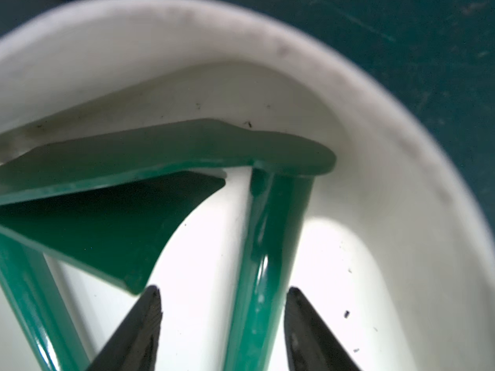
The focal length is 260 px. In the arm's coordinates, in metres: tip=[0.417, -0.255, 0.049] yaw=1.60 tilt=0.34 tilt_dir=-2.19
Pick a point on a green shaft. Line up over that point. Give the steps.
Green shaft: pixel (18, 263)
Where the gripper would land: (232, 274)
Error right in the picture ≈ -0.117 m
Error up in the picture ≈ -0.015 m (as if seen from straight overhead; perspective puts the point's pixel above the landing spot)
Picture right, in the arm's axes = (cos(yaw), sin(yaw)) = (cos(1.60), sin(1.60)) = (-0.029, 1.000)
Picture up, in the arm's axes = (-sin(yaw), cos(yaw)) = (-1.000, -0.029)
Move = error right · picture right + error up · picture up = -0.117 · (-0.029, 1.000) + (-0.015) · (-1.000, -0.029) = (0.018, -0.117) m
New position = tip + move = (0.417, -0.255) + (0.018, -0.117) = (0.435, -0.372) m
Distance to move = √(0.018² + (-0.117)²) = 0.118 m
Lined up before the move (within 0.02 m)? 0.118 ≥ 0.02, so no
